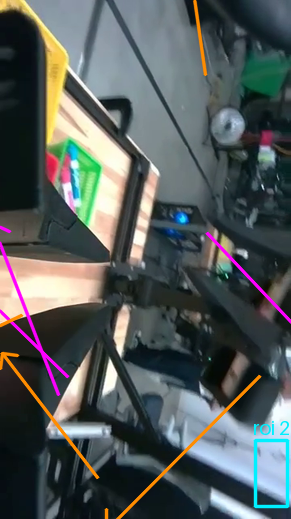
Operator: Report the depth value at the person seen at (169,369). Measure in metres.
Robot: 2.27
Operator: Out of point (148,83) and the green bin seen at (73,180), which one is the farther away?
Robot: point (148,83)
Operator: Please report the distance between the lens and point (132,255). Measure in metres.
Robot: 0.84
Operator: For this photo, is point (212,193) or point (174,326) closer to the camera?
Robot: point (174,326)
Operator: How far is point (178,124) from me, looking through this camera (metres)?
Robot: 3.08
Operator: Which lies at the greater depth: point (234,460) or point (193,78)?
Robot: point (234,460)
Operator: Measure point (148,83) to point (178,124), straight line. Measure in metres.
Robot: 0.82
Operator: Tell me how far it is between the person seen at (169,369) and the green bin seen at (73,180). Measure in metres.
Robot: 2.12
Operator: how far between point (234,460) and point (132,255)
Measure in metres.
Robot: 4.45
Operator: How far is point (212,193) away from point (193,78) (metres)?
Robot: 1.92
